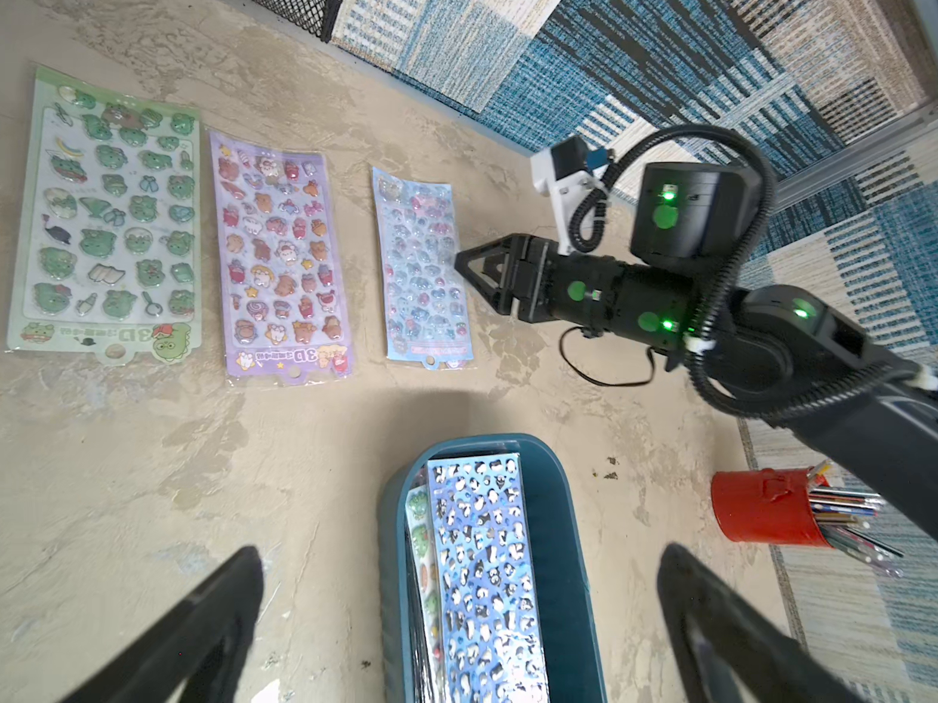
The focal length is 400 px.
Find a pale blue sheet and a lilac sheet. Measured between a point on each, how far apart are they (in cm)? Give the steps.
Pale blue sheet: at (424, 272), depth ≈ 40.4 cm
Lilac sheet: at (281, 263), depth ≈ 33.0 cm
Offset in the image plane ≈ 11.0 cm
Depth offset = 40.4 - 33.0 = 7.4 cm
Total distance = √(offset in the image plane² + depth offset²) = √(11.0² + 7.4²) = 13.3 cm
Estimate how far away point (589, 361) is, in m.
0.509
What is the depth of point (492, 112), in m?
0.555
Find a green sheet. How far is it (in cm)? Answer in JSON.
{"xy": [105, 215], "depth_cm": 27.2}
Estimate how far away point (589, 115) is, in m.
0.569
